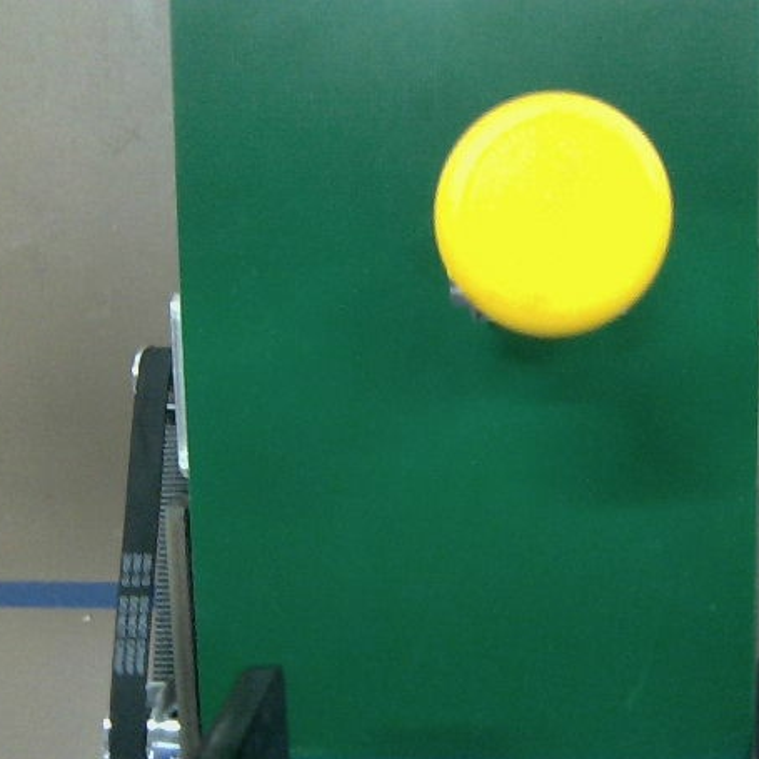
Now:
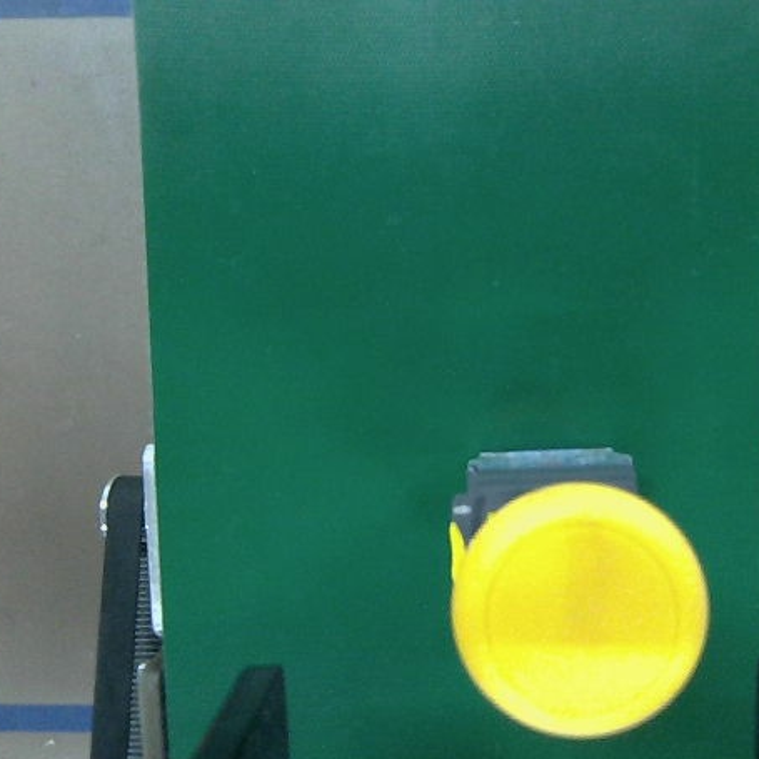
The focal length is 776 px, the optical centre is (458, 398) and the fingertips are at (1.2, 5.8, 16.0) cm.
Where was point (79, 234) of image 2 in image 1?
[116, 131]
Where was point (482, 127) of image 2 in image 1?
out of view
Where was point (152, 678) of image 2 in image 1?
[178, 511]
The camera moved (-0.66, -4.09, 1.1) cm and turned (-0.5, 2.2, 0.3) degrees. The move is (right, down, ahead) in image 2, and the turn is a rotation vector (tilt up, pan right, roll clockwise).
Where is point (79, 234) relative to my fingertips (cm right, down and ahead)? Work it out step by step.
Match in image 1: (116, 131)
Lens distortion: small
With the camera's turn undone = (116, 131) rotated by (0.5, -2.2, -0.3) degrees = (77, 120)
Shift in y = 120 - 234 = -114 px
Pixels from centre = 120 - 398 = -278 px
Depth = (focal length * move down - pixels from centre * move ahead) / shift = (776 * (-4.09) - (-278) * 1.1) / (-114) = (-3173.84 - (-305.8)) / (-114) = -2868.04 / (-114) = 25.2 cm
Right of the camera = (x - centre x) * depth / focal length = (79 - 458) * 25.2 / 776 = -12.3 cm
Down from the camera = (y - centre y) * depth / focal length = (234 - 398) * 25.2 / 776 = -5.3 cm
Offset = (right, down, depth) - fingertips = (-12.3, -5.3, 25.2) - (1.2, 5.8, 16.0) = (-13.5, -11.1, 9.2) cm
Would the fingertips close on that exact spot? no
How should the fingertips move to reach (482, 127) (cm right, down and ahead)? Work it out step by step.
Match in image 1: out of view, so can't triangulate
Depth by eye ≈ 17.9 cm
Right of the camera = (x - centre x) * depth / focal length = (482 - 458) * 17.9 / 776 = 0.6 cm
Down from the camera = (y - centre y) * depth / focal length = (127 - 398) * 17.9 / 776 = -6.3 cm
Offset = (right, down, depth) - fingertips = (0.6, -6.3, 17.9) - (1.2, 5.8, 16.0) = (-0.6, -12.1, 1.9) cm
Would the fingertips close on that exact spot? no
